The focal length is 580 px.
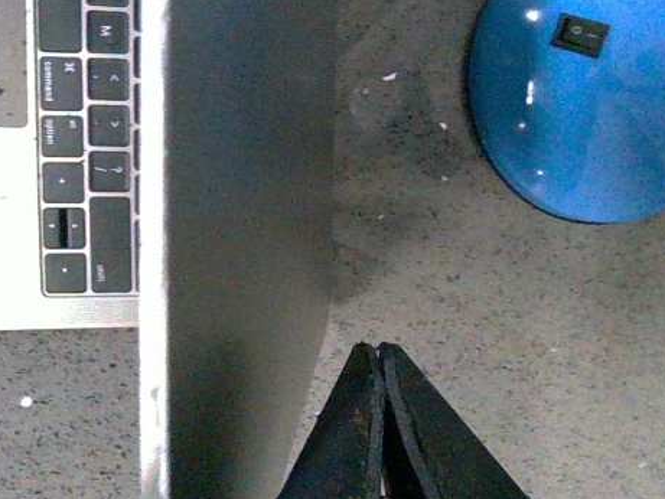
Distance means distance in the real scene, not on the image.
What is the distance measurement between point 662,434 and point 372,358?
287 mm

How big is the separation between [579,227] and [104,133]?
227 mm

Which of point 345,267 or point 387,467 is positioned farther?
point 345,267

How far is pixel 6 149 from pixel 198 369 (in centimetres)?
20.3

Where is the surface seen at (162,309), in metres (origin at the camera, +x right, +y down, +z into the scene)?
(-0.019, 0.007, 0.062)

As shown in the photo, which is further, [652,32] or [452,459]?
[652,32]

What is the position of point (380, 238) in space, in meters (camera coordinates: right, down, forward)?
(0.022, -0.005, 0.270)

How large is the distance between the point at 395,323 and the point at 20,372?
0.170 m

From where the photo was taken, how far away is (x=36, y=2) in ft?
0.736

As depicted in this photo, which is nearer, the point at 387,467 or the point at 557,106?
the point at 387,467

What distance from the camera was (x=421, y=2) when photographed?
0.858ft

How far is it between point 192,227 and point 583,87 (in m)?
0.235

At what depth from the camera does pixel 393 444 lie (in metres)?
0.085

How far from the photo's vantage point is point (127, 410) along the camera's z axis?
0.842 feet

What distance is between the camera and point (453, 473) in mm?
69

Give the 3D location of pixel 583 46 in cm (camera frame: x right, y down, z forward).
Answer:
(10.9, -8.8, 24.9)

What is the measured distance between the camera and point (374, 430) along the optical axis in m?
0.076

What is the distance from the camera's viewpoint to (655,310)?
30.2 centimetres

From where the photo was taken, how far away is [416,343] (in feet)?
0.915

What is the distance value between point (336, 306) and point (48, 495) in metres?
0.155

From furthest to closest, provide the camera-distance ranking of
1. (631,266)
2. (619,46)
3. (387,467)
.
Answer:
(631,266) > (619,46) > (387,467)

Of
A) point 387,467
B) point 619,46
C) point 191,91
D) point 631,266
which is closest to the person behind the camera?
point 191,91

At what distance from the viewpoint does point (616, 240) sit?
0.962 ft
